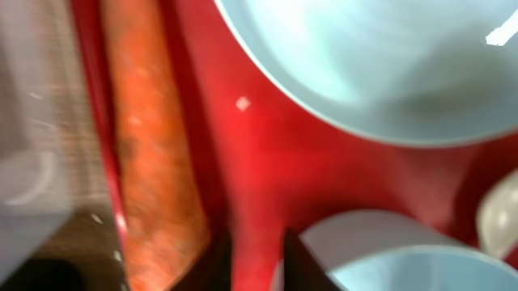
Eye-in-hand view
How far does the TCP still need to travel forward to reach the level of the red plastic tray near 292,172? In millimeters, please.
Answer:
43 millimeters
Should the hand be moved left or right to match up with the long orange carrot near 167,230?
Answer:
Left
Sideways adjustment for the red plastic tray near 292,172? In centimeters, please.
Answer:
1.7 centimeters right
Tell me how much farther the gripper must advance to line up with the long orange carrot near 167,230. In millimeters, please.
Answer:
7 millimeters
